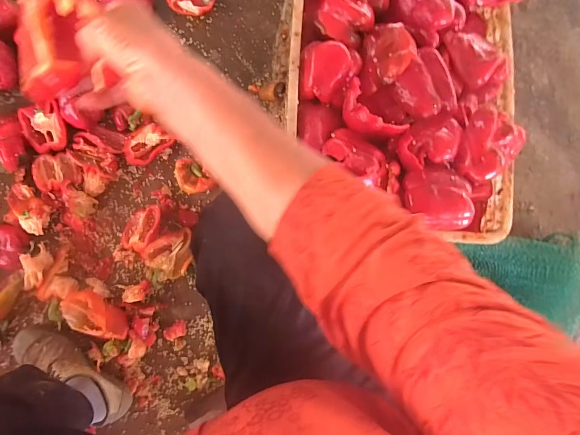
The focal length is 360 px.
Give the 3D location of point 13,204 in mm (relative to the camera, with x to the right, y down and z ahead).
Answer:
(-569, -27, 680)

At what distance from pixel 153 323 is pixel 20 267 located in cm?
29.5

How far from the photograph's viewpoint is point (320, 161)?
0.903 ft

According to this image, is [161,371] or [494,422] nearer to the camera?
[494,422]

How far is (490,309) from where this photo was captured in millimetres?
207

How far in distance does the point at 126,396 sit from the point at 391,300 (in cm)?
64.7

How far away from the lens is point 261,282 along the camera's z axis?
0.322m

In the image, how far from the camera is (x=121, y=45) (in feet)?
0.861

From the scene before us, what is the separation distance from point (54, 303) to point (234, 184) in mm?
595

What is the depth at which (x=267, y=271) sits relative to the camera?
12.55 inches

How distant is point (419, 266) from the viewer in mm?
231

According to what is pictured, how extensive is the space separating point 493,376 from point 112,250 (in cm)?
73.1

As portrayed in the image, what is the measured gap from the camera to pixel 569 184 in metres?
1.015

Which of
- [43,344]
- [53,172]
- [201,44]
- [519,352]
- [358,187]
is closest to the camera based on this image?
[519,352]

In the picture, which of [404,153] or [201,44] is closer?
[404,153]

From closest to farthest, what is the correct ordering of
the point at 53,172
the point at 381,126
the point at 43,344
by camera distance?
1. the point at 381,126
2. the point at 43,344
3. the point at 53,172

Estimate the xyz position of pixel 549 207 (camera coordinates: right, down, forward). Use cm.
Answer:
(64.4, -2.3, 100.2)

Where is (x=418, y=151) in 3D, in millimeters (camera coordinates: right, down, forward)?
(186, -98, 569)

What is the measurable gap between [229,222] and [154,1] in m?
0.778

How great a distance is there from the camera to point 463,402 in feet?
0.575

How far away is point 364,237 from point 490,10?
2.094 ft

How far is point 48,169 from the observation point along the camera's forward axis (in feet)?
2.373
